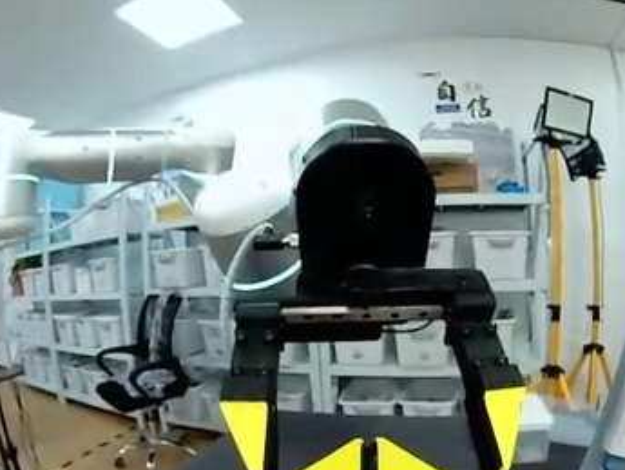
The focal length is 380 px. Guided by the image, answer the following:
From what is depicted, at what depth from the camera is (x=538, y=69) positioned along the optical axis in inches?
82.98

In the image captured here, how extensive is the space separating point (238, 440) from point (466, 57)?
2.729 metres

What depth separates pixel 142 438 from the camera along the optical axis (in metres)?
2.023

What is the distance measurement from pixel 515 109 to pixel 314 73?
140.3 cm

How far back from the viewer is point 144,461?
1.782m

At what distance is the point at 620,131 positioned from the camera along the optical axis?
1.882m

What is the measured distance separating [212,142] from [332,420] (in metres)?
0.573

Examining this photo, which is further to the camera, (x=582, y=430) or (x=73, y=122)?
(x=73, y=122)

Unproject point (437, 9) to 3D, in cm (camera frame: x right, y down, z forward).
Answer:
(70.9, -147.1, 204.5)

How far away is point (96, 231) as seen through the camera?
2608 mm

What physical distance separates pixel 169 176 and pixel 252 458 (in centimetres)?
66.4

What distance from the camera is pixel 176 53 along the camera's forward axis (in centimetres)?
251.3

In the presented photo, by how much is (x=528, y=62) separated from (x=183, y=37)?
2299mm

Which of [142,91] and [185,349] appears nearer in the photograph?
[185,349]

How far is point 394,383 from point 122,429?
6.366 feet

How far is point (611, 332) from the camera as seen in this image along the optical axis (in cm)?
178.2

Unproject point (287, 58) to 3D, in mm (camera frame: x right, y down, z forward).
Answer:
(-232, -1353, 2719)

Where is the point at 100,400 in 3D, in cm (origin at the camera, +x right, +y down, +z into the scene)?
(-174.2, 119.0, 249.8)

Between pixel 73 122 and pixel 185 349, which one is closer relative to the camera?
pixel 185 349

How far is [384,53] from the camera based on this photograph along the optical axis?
246.5 cm

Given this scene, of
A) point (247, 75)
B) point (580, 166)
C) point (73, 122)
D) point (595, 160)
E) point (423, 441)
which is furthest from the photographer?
point (73, 122)

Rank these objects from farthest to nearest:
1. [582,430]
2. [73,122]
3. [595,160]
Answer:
[73,122], [595,160], [582,430]

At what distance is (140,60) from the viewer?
8.238ft
